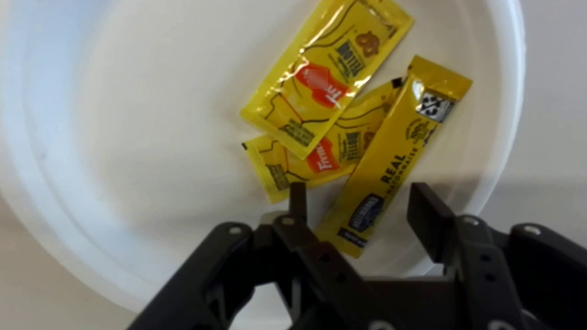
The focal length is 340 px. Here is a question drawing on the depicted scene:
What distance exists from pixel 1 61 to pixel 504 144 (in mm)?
225

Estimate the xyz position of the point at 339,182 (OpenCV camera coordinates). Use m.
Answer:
(0.022, 0.008, 0.174)

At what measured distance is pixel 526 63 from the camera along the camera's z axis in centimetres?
16.1

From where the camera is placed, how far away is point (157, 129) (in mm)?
158

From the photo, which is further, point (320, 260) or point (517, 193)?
point (517, 193)

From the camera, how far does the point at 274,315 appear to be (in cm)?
19.9

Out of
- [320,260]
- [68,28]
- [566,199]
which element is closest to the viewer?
[320,260]

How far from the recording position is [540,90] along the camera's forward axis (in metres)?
0.167

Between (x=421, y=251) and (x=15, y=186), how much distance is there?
19.4cm

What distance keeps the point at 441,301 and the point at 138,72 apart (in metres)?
0.144

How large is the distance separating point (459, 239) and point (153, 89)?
5.37 inches

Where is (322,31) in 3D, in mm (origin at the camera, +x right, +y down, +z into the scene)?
(11, -58, 145)

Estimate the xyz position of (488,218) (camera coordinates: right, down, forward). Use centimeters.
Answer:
(11.0, 3.0, 19.3)

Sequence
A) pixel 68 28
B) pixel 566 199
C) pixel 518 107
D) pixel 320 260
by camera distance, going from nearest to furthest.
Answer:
1. pixel 320 260
2. pixel 68 28
3. pixel 518 107
4. pixel 566 199

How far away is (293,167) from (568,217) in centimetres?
16.6

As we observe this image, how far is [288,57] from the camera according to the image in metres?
0.148

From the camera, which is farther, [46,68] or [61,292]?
[61,292]

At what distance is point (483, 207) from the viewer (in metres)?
0.190

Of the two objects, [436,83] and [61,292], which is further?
[61,292]

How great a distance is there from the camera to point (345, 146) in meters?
0.165

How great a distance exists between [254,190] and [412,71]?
96mm

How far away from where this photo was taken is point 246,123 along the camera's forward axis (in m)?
0.160

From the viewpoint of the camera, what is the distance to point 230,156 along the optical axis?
166 mm
